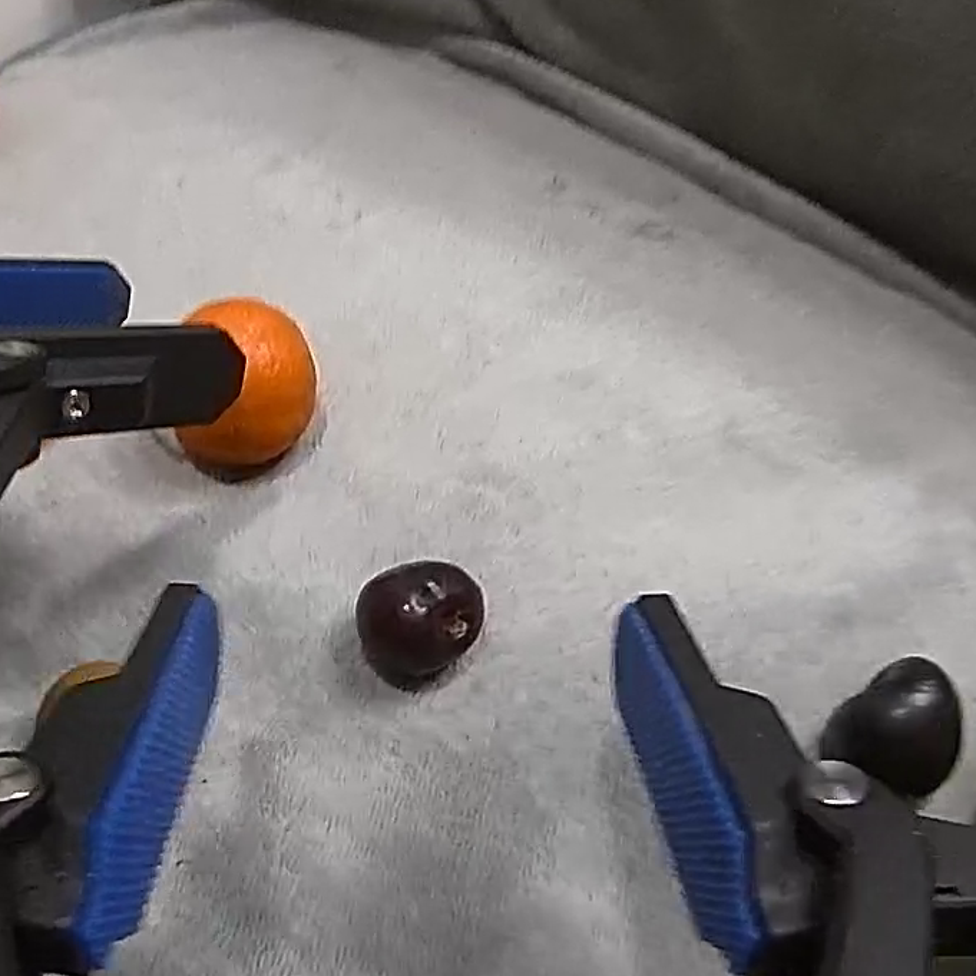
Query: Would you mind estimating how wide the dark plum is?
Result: approximately 2.5 cm
